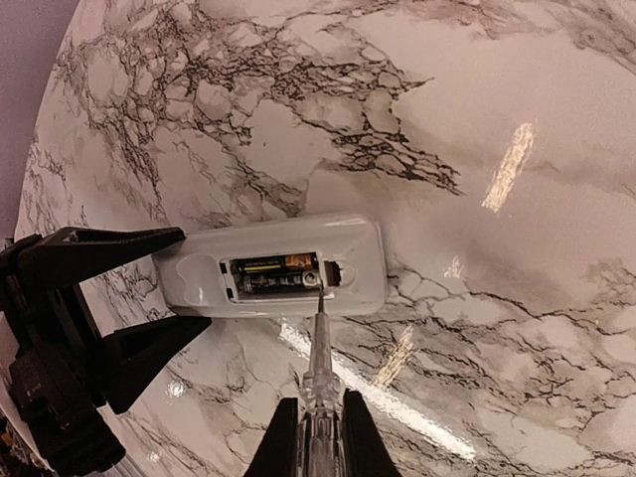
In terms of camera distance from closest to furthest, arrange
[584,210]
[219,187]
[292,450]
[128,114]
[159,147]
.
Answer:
[292,450]
[584,210]
[219,187]
[159,147]
[128,114]

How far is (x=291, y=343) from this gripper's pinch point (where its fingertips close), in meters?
0.098

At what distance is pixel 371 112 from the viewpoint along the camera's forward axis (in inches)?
6.47

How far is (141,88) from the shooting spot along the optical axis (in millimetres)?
250

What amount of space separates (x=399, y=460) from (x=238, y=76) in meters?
0.253

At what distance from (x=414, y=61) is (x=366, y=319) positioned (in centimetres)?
13.4

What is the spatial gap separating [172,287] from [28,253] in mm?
84

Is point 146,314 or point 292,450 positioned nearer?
point 292,450

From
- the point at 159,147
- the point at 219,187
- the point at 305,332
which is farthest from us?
the point at 159,147

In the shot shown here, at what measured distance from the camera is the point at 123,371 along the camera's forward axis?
0.152 meters

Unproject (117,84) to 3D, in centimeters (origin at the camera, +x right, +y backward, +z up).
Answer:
(-18.3, -26.8, 14.3)

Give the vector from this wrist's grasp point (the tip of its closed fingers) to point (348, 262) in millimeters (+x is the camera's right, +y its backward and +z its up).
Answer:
(14, -56, 39)

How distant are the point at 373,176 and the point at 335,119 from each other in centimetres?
3.7

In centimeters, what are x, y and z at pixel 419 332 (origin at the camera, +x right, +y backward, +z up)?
(5.4, -15.8, -4.7)

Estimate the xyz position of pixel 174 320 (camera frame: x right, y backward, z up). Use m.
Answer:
(-0.082, -0.192, -0.051)

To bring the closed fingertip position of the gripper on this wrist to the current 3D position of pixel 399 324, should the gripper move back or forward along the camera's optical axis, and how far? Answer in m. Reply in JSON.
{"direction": "forward", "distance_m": 0.068}

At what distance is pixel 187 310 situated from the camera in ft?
0.613

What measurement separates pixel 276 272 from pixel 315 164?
61 mm

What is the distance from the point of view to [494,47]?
0.438ft

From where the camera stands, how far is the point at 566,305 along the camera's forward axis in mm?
125

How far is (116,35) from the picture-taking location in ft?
0.904

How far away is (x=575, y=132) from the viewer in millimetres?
119

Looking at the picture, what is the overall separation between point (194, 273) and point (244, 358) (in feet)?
0.226

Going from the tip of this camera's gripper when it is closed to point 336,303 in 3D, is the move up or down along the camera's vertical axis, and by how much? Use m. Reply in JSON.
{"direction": "up", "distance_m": 0.020}

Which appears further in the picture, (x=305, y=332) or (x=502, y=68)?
(x=305, y=332)

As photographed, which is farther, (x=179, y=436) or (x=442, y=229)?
(x=179, y=436)

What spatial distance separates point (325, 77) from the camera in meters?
0.175
